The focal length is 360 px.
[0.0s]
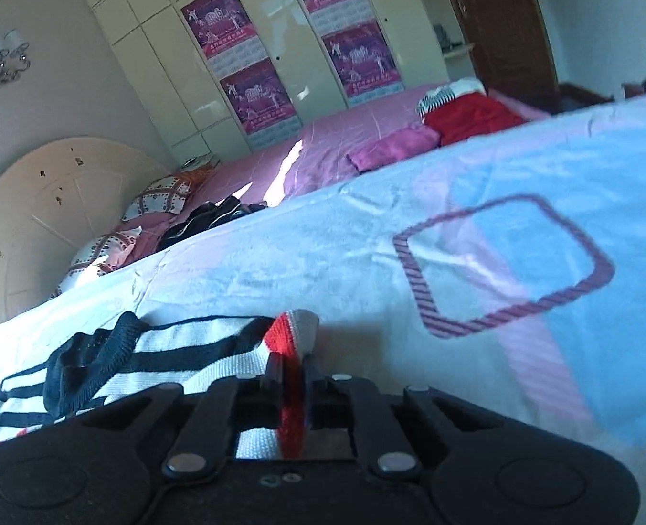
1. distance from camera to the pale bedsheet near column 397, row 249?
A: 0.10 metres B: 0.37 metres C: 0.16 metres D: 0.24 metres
D: 0.24 metres
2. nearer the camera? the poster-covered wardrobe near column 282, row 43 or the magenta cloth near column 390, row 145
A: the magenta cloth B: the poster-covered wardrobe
A: the magenta cloth
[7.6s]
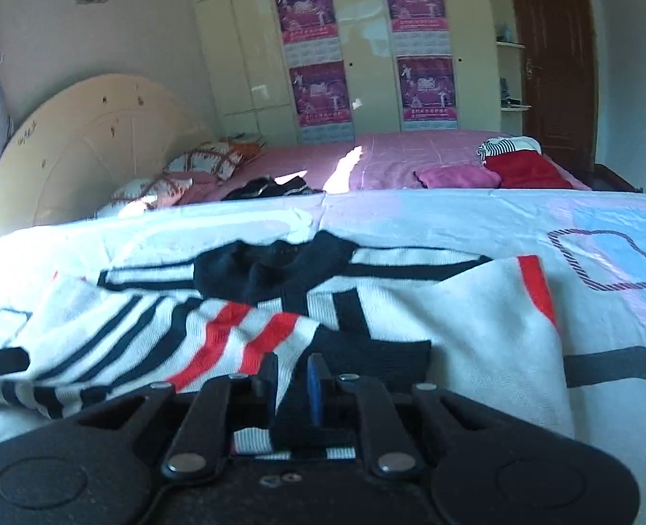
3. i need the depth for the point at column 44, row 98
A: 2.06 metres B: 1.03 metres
B: 1.03 metres
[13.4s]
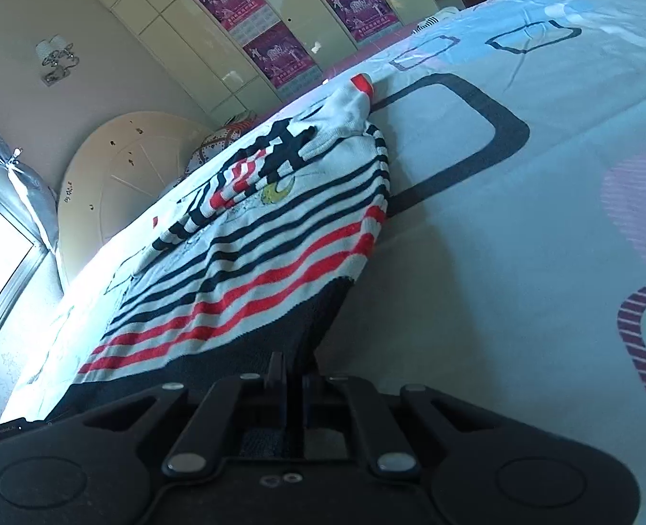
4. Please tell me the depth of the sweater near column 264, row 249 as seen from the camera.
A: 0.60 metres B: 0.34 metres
B: 0.34 metres
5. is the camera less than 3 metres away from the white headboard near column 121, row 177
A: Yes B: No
A: Yes
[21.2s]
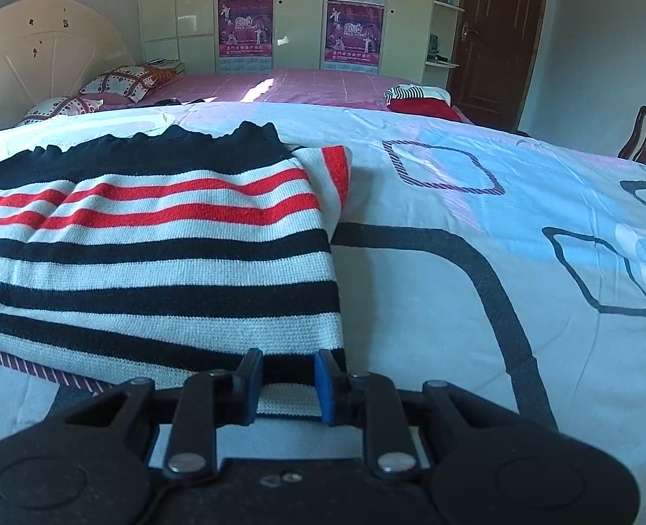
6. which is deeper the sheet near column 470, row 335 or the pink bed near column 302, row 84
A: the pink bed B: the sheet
A: the pink bed
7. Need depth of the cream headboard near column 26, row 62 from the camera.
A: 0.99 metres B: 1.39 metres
A: 0.99 metres
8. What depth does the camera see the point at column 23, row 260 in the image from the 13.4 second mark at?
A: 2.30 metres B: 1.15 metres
B: 1.15 metres
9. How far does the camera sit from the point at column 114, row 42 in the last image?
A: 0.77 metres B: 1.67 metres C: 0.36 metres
B: 1.67 metres
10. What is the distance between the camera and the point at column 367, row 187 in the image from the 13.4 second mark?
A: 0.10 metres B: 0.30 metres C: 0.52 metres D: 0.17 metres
B: 0.30 metres
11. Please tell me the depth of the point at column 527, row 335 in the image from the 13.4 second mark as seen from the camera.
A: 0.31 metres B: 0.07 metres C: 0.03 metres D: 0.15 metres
D: 0.15 metres
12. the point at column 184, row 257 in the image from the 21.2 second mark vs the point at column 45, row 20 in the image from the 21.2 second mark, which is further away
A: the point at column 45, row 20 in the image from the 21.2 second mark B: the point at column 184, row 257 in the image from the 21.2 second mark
A: the point at column 45, row 20 in the image from the 21.2 second mark
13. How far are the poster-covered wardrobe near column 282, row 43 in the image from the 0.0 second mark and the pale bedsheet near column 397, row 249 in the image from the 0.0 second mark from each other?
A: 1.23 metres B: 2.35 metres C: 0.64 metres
B: 2.35 metres
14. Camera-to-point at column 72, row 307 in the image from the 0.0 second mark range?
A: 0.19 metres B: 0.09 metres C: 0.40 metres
C: 0.40 metres
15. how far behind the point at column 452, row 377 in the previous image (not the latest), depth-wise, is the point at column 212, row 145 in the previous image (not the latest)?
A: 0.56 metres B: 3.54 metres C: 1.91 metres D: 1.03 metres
C: 1.91 metres
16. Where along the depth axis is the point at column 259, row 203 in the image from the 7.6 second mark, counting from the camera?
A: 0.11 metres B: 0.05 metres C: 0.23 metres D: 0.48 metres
D: 0.48 metres
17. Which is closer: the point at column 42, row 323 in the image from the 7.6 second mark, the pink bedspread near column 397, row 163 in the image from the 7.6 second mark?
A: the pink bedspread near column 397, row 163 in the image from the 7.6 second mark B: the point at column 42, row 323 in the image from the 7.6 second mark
B: the point at column 42, row 323 in the image from the 7.6 second mark
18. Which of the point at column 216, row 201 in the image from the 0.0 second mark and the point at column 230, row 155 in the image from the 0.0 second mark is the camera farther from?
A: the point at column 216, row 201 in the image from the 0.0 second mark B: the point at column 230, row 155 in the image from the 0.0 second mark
B: the point at column 230, row 155 in the image from the 0.0 second mark
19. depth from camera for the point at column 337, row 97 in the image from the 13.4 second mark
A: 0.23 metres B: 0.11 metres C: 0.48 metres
C: 0.48 metres
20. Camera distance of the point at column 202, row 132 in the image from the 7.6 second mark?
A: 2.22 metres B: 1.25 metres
A: 2.22 metres
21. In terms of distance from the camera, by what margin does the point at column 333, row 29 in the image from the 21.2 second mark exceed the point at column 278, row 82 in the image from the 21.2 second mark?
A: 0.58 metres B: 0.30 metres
A: 0.58 metres
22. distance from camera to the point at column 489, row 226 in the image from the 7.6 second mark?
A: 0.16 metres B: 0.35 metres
B: 0.35 metres
